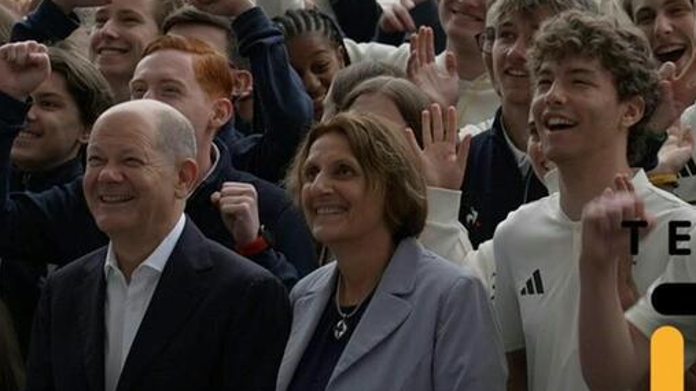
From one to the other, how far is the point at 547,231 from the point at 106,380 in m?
0.92

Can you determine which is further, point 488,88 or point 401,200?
point 488,88

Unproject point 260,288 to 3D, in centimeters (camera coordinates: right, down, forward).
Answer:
(-17, 18, 367)

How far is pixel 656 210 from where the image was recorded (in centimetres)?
343

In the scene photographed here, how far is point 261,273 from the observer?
12.1 ft

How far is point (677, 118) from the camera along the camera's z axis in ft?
13.2

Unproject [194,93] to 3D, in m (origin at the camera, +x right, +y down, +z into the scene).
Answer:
(-0.36, -0.24, 4.34)

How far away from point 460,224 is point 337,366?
0.73 metres

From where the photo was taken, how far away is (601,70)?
3.52 metres

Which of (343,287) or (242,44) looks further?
(242,44)

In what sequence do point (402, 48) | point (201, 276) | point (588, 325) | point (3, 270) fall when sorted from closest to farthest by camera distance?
1. point (588, 325)
2. point (201, 276)
3. point (3, 270)
4. point (402, 48)

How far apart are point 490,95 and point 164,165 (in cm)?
153

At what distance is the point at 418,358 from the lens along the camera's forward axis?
3.41 m

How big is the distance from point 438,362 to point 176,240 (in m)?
0.67

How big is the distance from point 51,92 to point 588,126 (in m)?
1.57

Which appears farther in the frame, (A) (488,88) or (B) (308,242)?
(A) (488,88)

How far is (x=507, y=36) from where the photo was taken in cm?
426

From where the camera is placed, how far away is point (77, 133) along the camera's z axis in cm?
455

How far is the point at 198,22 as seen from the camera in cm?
500

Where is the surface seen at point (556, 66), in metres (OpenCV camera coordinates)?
(0.39, -0.24, 3.54)

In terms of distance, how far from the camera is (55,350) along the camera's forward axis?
373cm

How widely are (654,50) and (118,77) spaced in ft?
4.82

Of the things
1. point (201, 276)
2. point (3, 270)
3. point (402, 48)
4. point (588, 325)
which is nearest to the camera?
point (588, 325)
